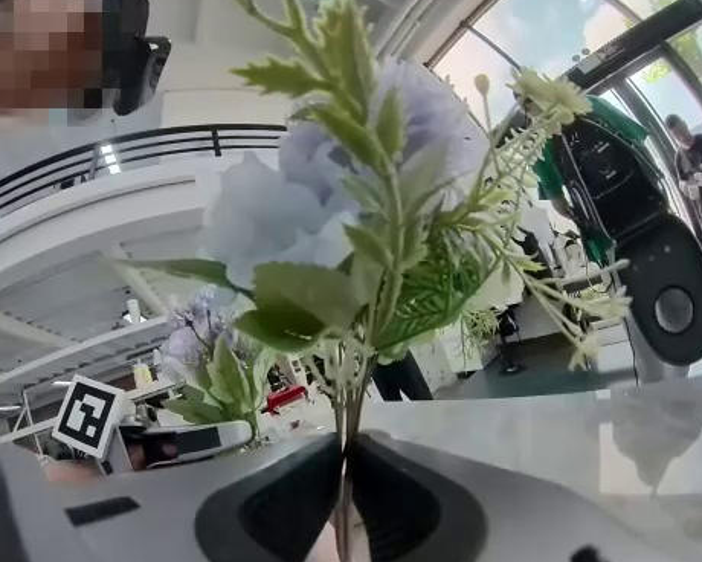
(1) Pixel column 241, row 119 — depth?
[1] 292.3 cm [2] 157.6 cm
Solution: [1]
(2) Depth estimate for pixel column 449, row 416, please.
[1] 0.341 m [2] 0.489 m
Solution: [2]
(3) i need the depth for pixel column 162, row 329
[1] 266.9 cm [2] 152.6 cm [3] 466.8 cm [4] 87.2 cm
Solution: [2]
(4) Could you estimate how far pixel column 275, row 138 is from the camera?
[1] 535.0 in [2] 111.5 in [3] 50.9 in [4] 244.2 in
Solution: [2]
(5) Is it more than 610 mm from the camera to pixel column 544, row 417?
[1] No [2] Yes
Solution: [1]
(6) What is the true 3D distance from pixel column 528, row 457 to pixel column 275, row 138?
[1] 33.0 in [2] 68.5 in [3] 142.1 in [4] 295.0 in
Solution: [3]
